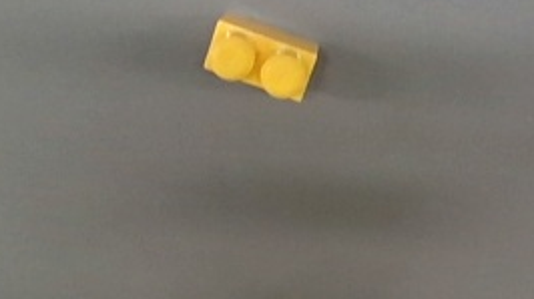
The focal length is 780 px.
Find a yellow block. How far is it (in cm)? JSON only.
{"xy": [251, 53], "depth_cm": 45.5}
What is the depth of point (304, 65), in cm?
46.0
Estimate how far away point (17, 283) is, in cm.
54.8
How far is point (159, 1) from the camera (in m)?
0.492
